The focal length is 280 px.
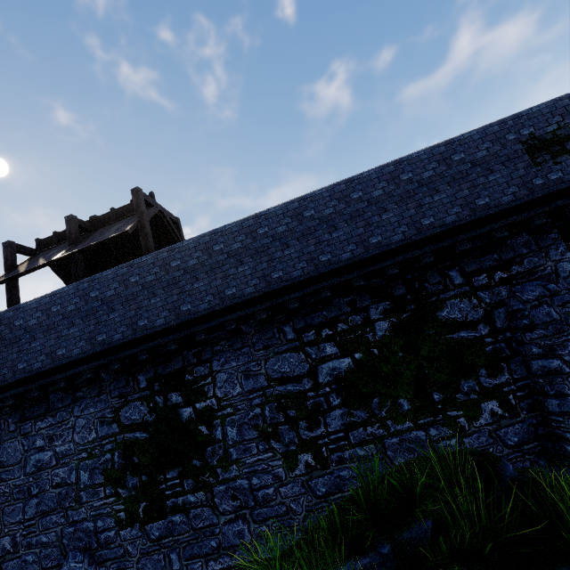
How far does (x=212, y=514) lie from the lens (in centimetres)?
800

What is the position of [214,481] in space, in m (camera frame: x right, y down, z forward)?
(-2.03, 5.62, 8.16)

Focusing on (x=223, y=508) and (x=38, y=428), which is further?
(x=38, y=428)

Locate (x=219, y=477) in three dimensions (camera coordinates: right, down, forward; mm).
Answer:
(-1872, 5513, 8148)

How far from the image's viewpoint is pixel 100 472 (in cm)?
880

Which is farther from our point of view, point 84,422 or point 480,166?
point 84,422

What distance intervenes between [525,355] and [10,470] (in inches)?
624

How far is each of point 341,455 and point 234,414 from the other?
3.19 m

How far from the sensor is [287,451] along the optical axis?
26.1 feet

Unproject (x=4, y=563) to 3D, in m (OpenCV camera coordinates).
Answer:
(-8.67, 8.59, 8.80)

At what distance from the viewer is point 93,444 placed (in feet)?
29.5

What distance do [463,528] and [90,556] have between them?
10.5m

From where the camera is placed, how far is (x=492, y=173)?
7906 millimetres

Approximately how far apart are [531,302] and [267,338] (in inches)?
274

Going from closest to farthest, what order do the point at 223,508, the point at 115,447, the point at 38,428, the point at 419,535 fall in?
the point at 419,535 < the point at 223,508 < the point at 115,447 < the point at 38,428

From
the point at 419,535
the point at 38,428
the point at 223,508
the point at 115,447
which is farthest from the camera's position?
the point at 38,428

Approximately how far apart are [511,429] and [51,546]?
13.6m

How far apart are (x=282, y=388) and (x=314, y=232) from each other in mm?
4680

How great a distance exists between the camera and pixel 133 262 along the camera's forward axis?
943 cm

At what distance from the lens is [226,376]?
866cm

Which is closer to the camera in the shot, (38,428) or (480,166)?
(480,166)

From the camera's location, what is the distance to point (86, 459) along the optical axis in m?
8.96

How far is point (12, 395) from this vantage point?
9.42m
